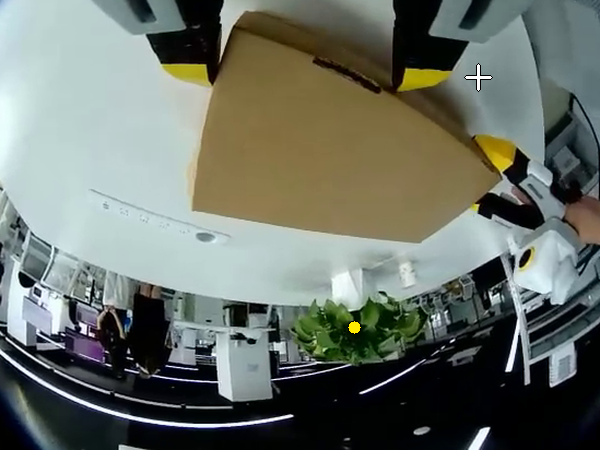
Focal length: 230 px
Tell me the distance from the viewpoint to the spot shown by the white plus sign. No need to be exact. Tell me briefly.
Maybe 6 inches.
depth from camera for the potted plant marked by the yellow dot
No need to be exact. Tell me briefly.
22 inches, roughly.
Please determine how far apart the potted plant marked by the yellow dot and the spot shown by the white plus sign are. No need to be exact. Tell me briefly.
Straight line: 24 inches.
